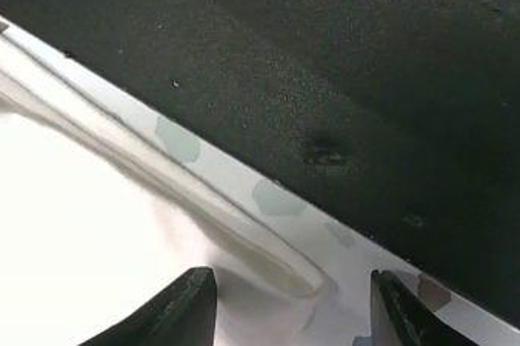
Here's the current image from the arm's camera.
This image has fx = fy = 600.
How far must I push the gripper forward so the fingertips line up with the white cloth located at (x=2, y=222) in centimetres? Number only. 3.2
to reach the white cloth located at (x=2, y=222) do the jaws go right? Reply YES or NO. NO
